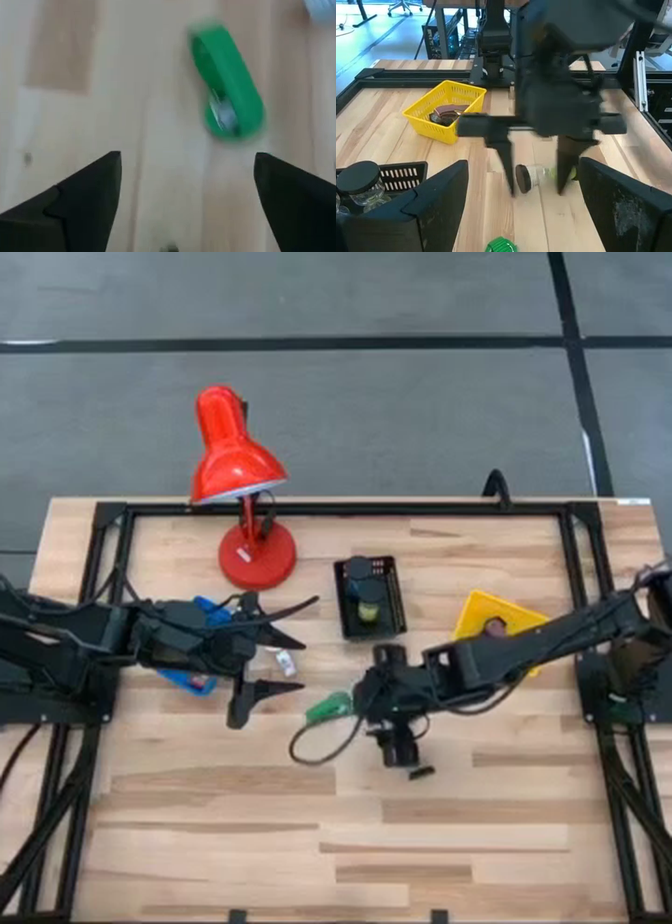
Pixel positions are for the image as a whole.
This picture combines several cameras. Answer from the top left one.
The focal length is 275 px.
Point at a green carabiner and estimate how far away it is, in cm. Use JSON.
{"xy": [227, 93], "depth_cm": 16.8}
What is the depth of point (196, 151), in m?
0.190
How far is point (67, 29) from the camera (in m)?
0.205
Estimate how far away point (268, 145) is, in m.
0.193
